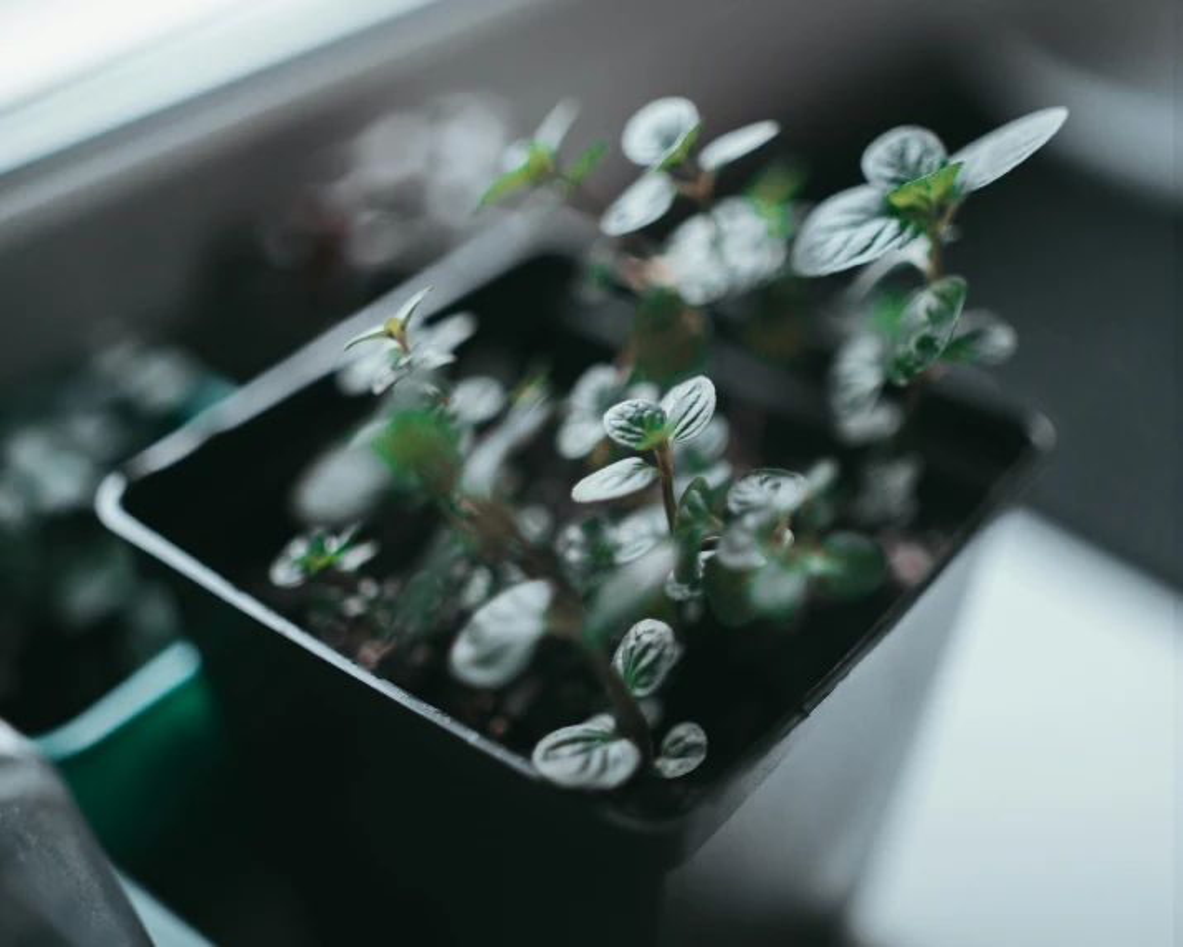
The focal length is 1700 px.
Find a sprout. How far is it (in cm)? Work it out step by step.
Position in the image: (912, 192)
Endpoints: (793, 259), (1064, 110)
Apparent size = √((1064 − 793)² + (259 − 110)²) = 309 px
True size ≈ 3.5 cm
Distance = focal length × true size / apparent size = 1700 × 3.5 / 309 = 19.3 cm
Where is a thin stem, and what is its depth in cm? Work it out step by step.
Position in the image: (622, 706)
Endpoints: (589, 649), (651, 759)
Apparent size = √((651 − 589)² + (759 − 649)²) = 126 px
True size ≈ 1.4 cm
Distance = focal length × true size / apparent size = 1700 × 1.4 / 126 = 18.9 cm
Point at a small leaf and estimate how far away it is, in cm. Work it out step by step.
Position in the image: (849, 232)
Endpoints: (793, 254), (894, 216)
Apparent size = √((894 − 793)² + (254 − 216)²) = 108 px
True size ≈ 1.2 cm
Distance = focal length × true size / apparent size = 1700 × 1.2 / 108 = 18.9 cm
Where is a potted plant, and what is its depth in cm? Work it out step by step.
Position in the image: (603, 543)
Endpoints: (272, 835), (1059, 120)
Apparent size = √((1059 − 272)² + (835 − 120)²) = 1063 px
True size ≈ 13.6 cm
Distance = focal length × true size / apparent size = 1700 × 13.6 / 1063 = 21.7 cm
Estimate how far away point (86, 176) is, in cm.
28.3
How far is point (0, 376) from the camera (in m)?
0.289
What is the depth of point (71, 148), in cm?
27.8
